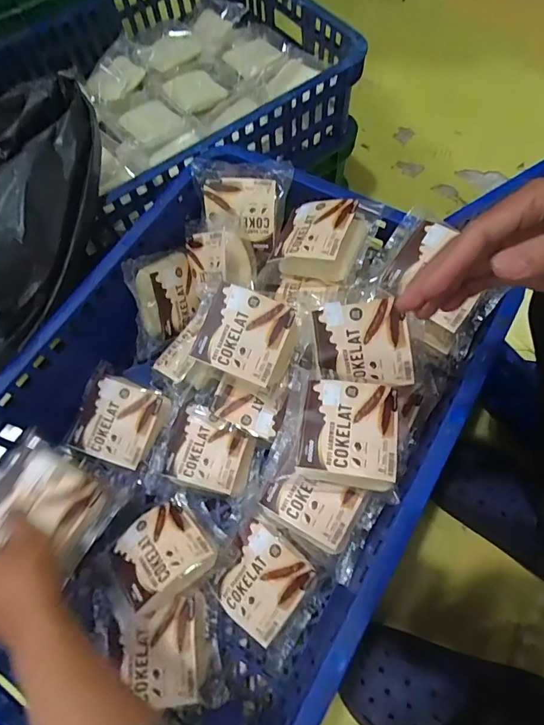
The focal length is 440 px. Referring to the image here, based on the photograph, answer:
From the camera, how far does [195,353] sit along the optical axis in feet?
1.525

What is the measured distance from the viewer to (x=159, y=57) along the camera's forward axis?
751 mm

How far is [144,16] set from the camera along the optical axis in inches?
30.29

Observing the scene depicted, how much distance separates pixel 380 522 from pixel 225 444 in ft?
0.611

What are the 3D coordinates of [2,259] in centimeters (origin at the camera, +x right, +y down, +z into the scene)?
(-27.2, -10.4, 44.2)

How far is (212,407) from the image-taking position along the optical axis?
510mm

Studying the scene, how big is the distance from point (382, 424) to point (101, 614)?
0.359 metres

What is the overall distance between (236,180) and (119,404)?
1.005ft

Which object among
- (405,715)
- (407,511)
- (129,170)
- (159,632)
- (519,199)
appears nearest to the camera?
(519,199)

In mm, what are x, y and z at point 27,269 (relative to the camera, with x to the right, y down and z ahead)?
(-255, -97, 455)

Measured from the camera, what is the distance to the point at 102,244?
605mm

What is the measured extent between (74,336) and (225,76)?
53.5cm

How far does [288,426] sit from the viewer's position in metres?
0.433

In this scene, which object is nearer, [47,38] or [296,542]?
[296,542]

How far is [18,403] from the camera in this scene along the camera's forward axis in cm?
45.9

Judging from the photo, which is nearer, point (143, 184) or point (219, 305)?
point (219, 305)

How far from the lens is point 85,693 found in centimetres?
27.6

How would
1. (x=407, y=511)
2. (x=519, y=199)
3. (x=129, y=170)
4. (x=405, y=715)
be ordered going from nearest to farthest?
(x=519, y=199)
(x=407, y=511)
(x=405, y=715)
(x=129, y=170)

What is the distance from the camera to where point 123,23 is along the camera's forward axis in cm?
75.8

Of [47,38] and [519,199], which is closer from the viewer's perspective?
[519,199]

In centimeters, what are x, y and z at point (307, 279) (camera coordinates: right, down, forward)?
(4.1, -9.7, 51.5)

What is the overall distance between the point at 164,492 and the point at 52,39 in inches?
29.97

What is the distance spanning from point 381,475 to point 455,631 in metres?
0.334
